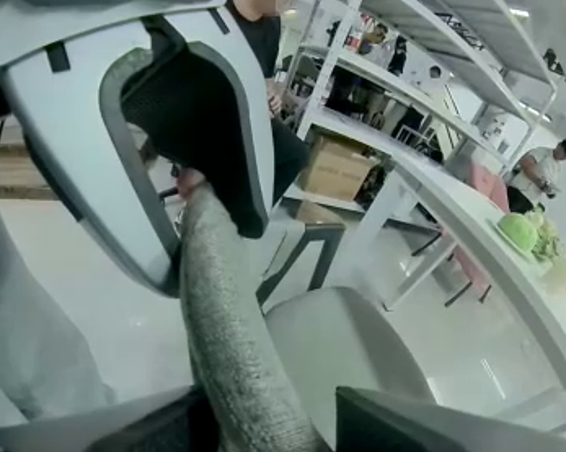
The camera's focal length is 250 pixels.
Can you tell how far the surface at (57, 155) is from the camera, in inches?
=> The camera is 2.3 in from the surface at (57, 155).
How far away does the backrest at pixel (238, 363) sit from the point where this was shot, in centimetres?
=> Maybe 8.0 cm.
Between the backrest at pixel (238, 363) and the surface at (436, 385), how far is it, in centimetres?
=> 141.5 cm
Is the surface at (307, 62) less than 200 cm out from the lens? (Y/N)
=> N
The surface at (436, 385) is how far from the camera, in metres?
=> About 0.974 m.
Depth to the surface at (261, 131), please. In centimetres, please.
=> 12.7 cm, roughly.
